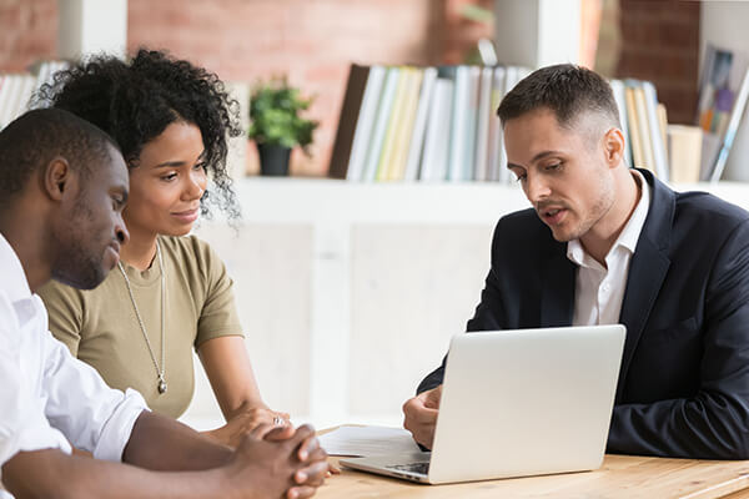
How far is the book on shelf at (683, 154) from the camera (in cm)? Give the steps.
Endpoints: (685, 125), (685, 184)
Physical span ≈ 12.9 cm
Span in the image = 184 − 125 = 59 px
Focal length ≈ 2030 px
Depth = focal length × physical span ÷ span in the image = 2030 × 12.9 ÷ 59 = 443.8 cm
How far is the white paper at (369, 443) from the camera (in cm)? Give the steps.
Endpoints: (320, 440), (414, 441)
Physical span ≈ 16.0 cm
Span in the image = √((414 − 320)² + (441 − 440)²) = 94 px
Depth = focal length × physical span ÷ span in the image = 2030 × 16.0 ÷ 94 = 345.5 cm
